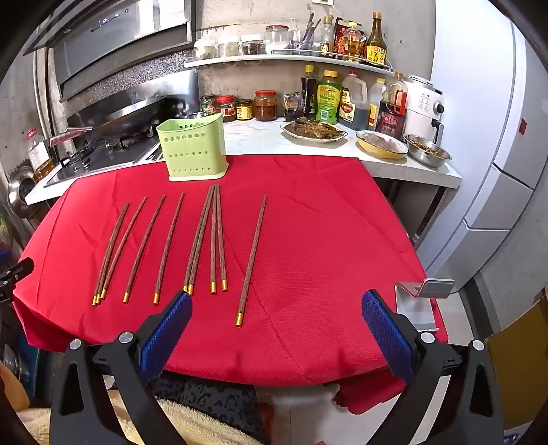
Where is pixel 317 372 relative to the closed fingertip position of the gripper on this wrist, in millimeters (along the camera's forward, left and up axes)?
(64, -44, -117)

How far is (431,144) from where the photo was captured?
0.61 meters

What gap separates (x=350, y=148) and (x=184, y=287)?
615 millimetres

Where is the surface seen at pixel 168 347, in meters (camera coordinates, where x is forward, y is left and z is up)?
(0.073, 0.047, -0.049)

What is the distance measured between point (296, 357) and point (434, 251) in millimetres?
930

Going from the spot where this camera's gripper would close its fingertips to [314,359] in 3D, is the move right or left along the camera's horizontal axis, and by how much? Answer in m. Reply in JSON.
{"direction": "right", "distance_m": 0.042}

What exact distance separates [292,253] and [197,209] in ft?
0.66

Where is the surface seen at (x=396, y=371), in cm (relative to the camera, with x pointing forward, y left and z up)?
(6.3, -5.0, -5.7)

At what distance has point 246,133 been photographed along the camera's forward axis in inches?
26.73

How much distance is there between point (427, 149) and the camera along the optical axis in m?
0.60

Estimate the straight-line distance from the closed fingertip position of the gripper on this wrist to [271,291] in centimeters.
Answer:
14.2

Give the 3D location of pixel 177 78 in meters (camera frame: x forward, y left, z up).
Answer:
(0.671, 0.439, 0.692)

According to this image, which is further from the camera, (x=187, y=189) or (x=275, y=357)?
(x=187, y=189)

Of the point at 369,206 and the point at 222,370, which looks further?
the point at 369,206

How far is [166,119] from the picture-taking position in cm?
80.9

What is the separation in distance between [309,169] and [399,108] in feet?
1.63

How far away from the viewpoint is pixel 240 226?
34.6 cm

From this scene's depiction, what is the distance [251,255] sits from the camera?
30.2 centimetres

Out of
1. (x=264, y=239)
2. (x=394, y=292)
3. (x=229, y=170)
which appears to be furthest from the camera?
(x=229, y=170)

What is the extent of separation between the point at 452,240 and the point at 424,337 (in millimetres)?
926

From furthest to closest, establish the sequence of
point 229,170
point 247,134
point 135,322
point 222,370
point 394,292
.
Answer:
point 247,134 > point 229,170 > point 394,292 > point 135,322 > point 222,370

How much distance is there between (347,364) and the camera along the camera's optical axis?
197 mm

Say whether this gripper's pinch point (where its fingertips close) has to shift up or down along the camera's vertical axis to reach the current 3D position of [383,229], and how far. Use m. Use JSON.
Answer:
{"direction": "up", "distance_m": 0.044}

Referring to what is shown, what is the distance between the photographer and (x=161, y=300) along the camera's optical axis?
0.25m

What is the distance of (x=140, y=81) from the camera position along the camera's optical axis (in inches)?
25.29

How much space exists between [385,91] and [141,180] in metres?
0.88

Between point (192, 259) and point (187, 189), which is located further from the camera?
point (187, 189)
